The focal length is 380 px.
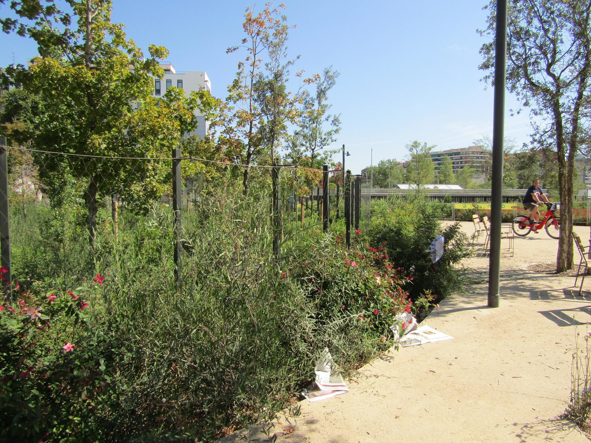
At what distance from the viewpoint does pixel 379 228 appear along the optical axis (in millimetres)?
6641

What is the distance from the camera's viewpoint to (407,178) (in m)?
46.3

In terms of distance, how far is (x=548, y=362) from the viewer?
3.44 meters

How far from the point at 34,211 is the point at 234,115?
595 centimetres

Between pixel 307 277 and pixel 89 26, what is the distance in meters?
6.07

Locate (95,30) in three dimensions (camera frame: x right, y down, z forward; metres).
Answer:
(-3.35, -3.20, 6.38)

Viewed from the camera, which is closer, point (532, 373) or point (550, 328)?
point (532, 373)

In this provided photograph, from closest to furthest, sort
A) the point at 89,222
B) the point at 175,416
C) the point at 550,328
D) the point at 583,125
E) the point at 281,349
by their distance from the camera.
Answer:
the point at 175,416
the point at 281,349
the point at 550,328
the point at 89,222
the point at 583,125

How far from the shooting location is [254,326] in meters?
2.43

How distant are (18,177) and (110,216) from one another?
9.28 meters

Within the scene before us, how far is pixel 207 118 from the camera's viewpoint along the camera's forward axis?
9.35 meters

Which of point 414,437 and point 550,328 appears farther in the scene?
point 550,328

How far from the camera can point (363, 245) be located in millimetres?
5199

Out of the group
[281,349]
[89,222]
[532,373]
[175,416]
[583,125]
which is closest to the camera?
[175,416]

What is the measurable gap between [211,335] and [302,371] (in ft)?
2.89

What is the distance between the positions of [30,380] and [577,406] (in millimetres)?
3397

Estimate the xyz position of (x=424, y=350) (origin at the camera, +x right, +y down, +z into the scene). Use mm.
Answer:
(1259, 1252, 3707)

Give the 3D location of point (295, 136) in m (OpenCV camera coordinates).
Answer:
(-0.02, -3.78, 16.88)

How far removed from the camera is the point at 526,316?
4746mm

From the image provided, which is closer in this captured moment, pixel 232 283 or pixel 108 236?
pixel 232 283

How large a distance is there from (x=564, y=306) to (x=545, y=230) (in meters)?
10.6

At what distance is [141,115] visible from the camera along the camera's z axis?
20.5 feet

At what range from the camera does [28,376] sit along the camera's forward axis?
2088 millimetres
